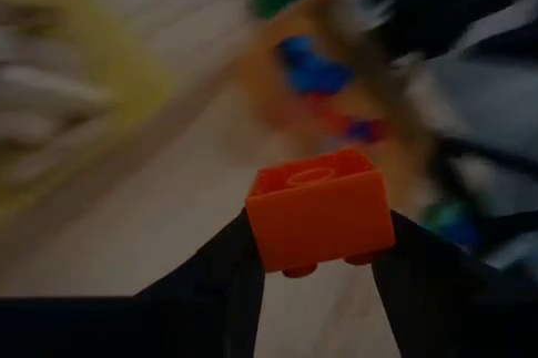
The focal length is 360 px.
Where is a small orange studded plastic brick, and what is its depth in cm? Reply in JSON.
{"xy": [317, 201], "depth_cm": 8.2}
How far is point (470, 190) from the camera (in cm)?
64.2
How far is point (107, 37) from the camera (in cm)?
27.3
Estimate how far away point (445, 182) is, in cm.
59.8
